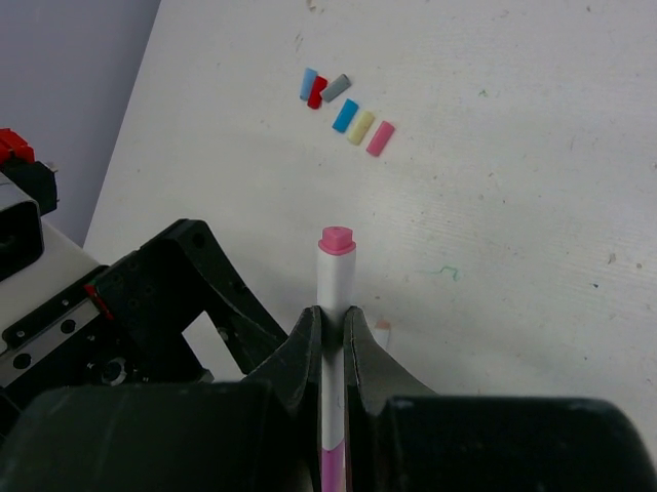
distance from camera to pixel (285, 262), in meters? 0.400 meters
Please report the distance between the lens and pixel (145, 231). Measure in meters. 0.529 meters
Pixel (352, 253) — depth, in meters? 0.139 meters
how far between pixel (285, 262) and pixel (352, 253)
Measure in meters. 0.267 meters
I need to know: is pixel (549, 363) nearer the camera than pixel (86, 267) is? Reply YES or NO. NO
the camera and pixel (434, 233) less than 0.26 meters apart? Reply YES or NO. NO
